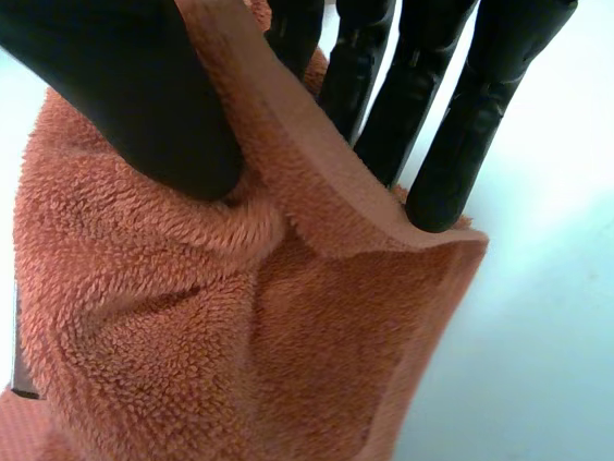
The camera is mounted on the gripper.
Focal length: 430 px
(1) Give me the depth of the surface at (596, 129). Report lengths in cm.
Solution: Maybe 24.2 cm.
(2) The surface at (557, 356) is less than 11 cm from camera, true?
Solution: no
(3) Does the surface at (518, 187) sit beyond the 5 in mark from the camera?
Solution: yes
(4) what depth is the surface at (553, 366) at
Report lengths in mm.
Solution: Roughly 188 mm.
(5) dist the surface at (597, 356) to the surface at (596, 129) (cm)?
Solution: Straight line: 13.0 cm.
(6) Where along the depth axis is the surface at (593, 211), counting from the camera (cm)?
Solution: The camera is 21.8 cm from the surface at (593, 211).
